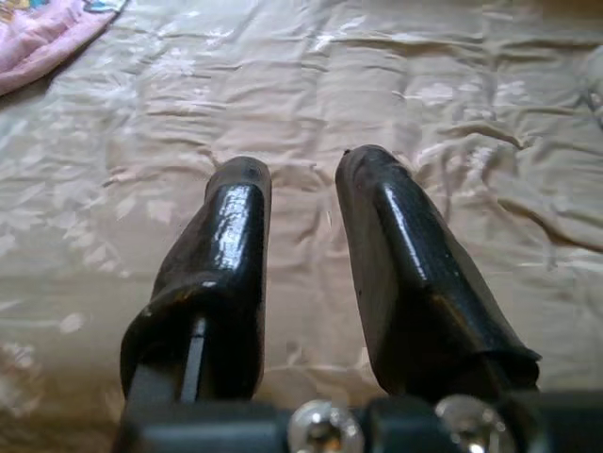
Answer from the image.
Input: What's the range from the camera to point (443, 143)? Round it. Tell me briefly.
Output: Somewhere near 0.53 meters.
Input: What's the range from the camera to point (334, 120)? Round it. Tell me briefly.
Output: Somewhere near 0.56 meters.
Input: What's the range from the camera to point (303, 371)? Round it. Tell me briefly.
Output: Somewhere near 0.36 meters.
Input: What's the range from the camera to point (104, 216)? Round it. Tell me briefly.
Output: Somewhere near 0.44 meters.
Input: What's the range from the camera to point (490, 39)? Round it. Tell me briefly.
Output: Somewhere near 0.69 meters.
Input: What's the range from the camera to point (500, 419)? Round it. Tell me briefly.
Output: Somewhere near 0.06 meters.
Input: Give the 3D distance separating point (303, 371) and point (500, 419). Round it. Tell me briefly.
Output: 0.32 meters or so.
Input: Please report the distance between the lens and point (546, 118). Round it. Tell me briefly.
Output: I'd estimate 0.57 meters.
